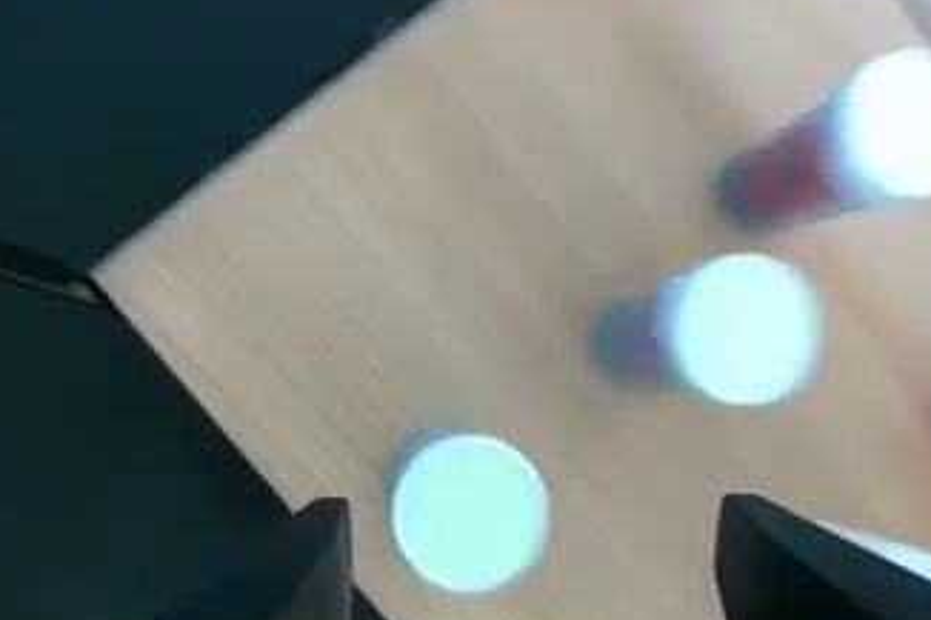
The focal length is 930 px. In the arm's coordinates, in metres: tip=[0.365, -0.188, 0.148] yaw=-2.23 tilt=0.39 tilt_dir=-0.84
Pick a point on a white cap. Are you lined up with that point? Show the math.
White cap: pixel (469, 498)
Where the gripper would land: (514, 511)
Gap right in the image ≈ -0.008 m
Gap up in the image ≈ 0.002 m
Image right, in the arm's axes = (cos(yaw), sin(yaw)) = (cos(-2.23), sin(-2.23)) = (-0.612, -0.790)
Image up, in the arm's axes = (-sin(yaw), cos(yaw)) = (0.790, -0.612)
Move = gap right * image right + gap up * image up = -0.008 * (-0.612, -0.790) + 0.002 * (0.790, -0.612) = (0.006, 0.005) m
Goal = tip + move = (0.365, -0.188) + (0.006, 0.005) = (0.371, -0.183) m
Distance to move = sqrt(0.006^2 + 0.005^2) = 0.008 m
Lined up (within 0.02 m)? 0.008 < 0.02, so yes
